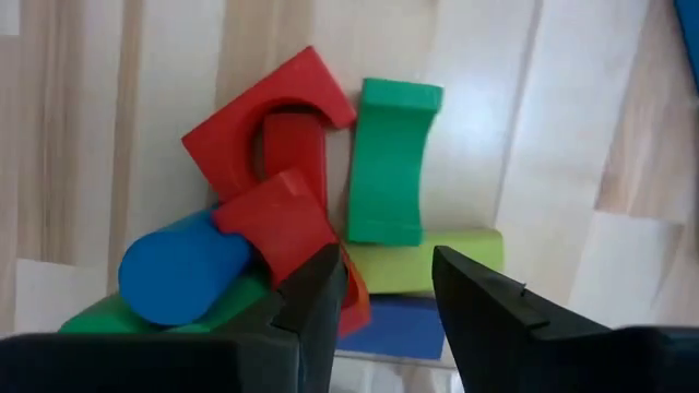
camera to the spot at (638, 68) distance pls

approximately 149 millimetres

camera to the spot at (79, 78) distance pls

approximately 153 millimetres

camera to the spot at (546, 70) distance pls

approximately 150 millimetres

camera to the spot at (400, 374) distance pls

approximately 173 millimetres

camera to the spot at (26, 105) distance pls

approximately 155 millimetres

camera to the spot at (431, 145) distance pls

approximately 156 millimetres

